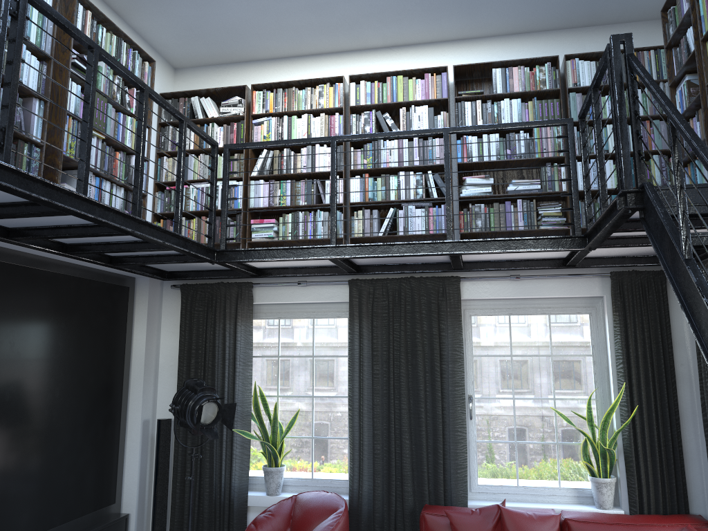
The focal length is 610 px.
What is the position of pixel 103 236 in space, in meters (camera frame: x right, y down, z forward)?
(-1.48, -0.03, 3.63)

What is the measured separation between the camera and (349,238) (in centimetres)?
507

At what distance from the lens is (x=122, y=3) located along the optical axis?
4.93m

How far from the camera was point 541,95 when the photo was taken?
5.08m

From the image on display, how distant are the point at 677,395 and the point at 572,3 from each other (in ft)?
10.4

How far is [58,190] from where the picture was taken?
2.89 meters

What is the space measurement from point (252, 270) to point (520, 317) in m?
2.31

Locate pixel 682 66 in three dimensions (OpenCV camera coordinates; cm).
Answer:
(221, -118, 413)

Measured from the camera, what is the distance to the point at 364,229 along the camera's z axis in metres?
5.09

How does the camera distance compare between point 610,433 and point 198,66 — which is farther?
point 198,66

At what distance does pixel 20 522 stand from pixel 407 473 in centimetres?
271

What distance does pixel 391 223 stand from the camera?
200 inches

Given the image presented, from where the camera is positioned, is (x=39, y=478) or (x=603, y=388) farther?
(x=603, y=388)

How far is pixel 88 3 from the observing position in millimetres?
4230

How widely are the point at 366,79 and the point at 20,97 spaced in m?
2.78

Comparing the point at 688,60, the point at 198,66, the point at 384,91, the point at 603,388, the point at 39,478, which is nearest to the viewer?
the point at 688,60

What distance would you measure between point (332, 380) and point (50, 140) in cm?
291

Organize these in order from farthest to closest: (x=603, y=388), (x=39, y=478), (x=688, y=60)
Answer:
1. (x=603, y=388)
2. (x=39, y=478)
3. (x=688, y=60)

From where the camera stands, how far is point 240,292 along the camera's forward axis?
539 centimetres

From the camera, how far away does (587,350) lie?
4.95 meters

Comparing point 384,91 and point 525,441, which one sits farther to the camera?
point 384,91

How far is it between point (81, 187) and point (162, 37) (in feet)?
9.41

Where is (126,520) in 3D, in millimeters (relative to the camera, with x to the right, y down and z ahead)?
(-1848, 2279, 4986)
